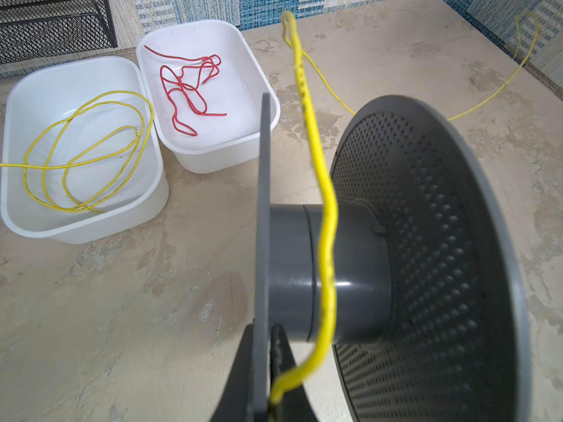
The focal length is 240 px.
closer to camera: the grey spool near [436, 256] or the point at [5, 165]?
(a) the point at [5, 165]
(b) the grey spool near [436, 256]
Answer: (b) the grey spool near [436, 256]
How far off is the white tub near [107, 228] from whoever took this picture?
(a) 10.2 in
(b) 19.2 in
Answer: (a) 10.2 in
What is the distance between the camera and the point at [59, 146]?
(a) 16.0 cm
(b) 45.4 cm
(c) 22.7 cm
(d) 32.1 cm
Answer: (d) 32.1 cm
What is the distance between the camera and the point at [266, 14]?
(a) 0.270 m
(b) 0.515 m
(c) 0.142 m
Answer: (b) 0.515 m
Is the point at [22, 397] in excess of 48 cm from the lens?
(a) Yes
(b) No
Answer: (b) No
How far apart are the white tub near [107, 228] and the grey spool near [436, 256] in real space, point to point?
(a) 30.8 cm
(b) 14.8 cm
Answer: (a) 30.8 cm
